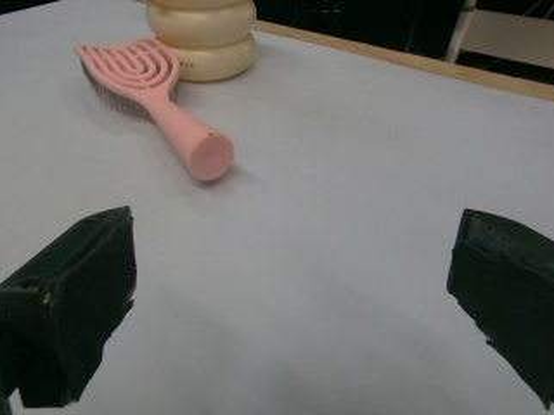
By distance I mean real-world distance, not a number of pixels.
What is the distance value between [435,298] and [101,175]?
0.698 ft

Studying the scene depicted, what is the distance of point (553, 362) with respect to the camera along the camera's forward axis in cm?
6.7

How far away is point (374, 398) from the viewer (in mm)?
149

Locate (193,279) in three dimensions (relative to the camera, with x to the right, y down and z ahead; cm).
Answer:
(-4.2, 3.6, 18.6)

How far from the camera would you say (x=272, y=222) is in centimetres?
21.9

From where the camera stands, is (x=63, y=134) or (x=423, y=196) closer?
(x=423, y=196)

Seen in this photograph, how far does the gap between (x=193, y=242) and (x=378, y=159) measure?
0.144 metres

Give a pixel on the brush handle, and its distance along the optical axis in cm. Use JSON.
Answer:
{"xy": [186, 137], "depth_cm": 22.3}

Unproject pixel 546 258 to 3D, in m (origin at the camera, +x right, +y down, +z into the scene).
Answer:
(0.048, 0.009, 0.070)

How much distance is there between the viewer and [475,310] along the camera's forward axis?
3.34 inches

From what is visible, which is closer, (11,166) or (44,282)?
(44,282)

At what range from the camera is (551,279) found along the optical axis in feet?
0.219

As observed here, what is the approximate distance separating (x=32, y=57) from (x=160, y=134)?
9.08 inches

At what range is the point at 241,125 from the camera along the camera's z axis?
30.0 centimetres

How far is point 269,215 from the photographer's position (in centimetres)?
22.3

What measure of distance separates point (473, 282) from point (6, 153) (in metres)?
0.301

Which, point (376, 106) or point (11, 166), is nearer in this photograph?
point (11, 166)

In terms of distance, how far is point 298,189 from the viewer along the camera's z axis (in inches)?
9.54
